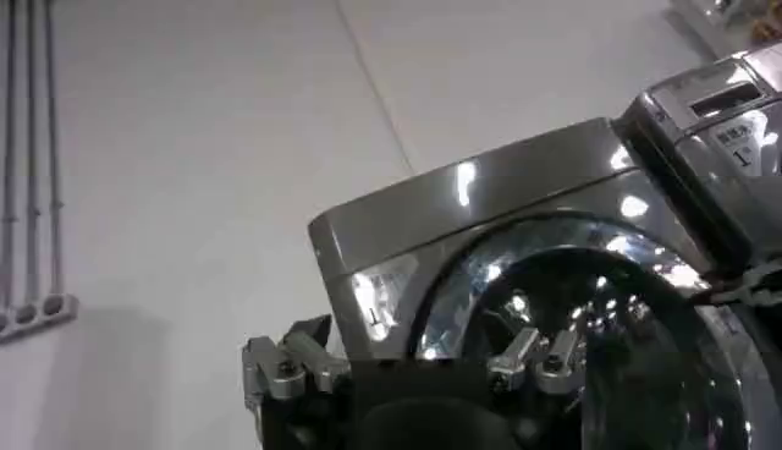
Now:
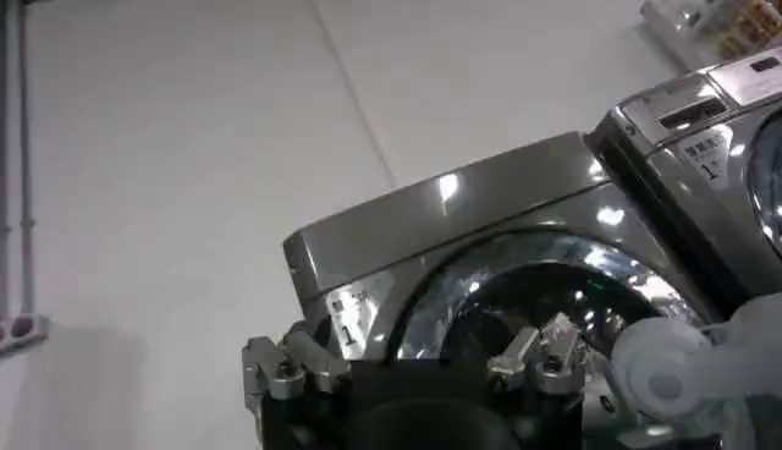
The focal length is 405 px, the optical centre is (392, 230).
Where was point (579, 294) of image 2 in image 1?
[602, 280]
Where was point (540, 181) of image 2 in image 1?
[565, 167]
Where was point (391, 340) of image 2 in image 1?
[415, 323]
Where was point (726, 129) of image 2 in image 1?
[760, 115]
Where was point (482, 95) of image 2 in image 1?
[501, 84]
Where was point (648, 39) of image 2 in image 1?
[676, 25]
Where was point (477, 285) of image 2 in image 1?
[500, 270]
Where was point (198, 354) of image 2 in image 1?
[219, 336]
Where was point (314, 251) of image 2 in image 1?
[339, 232]
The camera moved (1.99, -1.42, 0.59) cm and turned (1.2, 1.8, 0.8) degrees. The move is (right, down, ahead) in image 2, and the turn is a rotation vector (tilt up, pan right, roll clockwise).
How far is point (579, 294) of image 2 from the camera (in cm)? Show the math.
Match in image 1: (602, 280)
Lens distortion: small
With the camera's turn undone = (602, 280) rotated by (-1.2, -1.8, -0.8) degrees = (587, 285)
Disparity in y = 285 - 294 = -9 px, too small to triangulate
Depth by eye ≈ 70.2 cm
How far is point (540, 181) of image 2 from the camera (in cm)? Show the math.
Match in image 1: (565, 167)
Lens distortion: small
With the camera's turn undone = (565, 167) rotated by (-1.2, -1.8, -0.8) degrees = (549, 174)
Disparity in x = 549 - 540 = 9 px, too small to triangulate
Depth by eye ≈ 77.9 cm
